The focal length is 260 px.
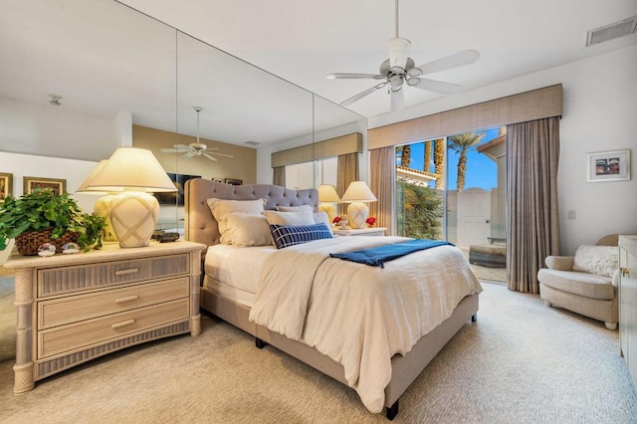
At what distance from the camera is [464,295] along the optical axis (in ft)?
7.26

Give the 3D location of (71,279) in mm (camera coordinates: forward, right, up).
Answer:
(1721, -1606, -436)

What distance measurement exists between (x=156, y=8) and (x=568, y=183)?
4945mm

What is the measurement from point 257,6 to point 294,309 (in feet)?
8.46

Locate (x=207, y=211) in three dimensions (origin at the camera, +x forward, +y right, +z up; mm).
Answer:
(2852, -1194, 5)

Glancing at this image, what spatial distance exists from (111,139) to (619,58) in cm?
539

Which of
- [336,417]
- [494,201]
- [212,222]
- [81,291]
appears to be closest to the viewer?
[336,417]

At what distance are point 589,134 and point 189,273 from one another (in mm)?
4705

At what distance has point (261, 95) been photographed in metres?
3.55

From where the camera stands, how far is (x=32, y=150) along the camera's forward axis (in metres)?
1.95

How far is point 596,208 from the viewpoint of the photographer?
3.17 m

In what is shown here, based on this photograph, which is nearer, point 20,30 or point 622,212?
point 20,30

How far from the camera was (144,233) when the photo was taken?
7.02ft

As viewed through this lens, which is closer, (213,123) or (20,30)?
(20,30)

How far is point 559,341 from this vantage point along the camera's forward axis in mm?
2186

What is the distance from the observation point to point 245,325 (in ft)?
7.14

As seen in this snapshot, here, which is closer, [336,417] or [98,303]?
[336,417]

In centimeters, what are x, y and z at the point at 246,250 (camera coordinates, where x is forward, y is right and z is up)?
(234, -64, -34)

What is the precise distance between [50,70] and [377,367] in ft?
10.3

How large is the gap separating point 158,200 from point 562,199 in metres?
4.73

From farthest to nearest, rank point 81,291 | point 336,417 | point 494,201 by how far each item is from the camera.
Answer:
point 494,201 > point 81,291 > point 336,417

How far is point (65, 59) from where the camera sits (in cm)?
216

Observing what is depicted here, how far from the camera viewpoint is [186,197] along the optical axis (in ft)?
9.16
